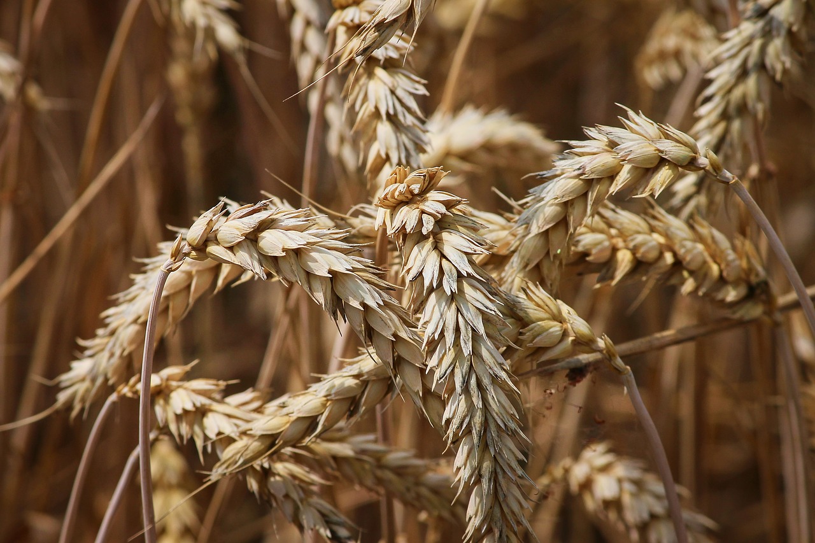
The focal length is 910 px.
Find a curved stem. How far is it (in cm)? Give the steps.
Pixel: (658, 456)
Opposite edges: (626, 366), (687, 542)
Apparent size = sqrt((687 - 626)^2 + (542 - 366)^2) = 186 px
Actual size: about 4.0 cm
Distance from the camera = focal length * actual size / apparent size = 910 * 4.0 / 186 = 19.6 cm
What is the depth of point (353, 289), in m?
0.17
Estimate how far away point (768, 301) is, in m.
0.23
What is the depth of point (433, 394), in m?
0.18
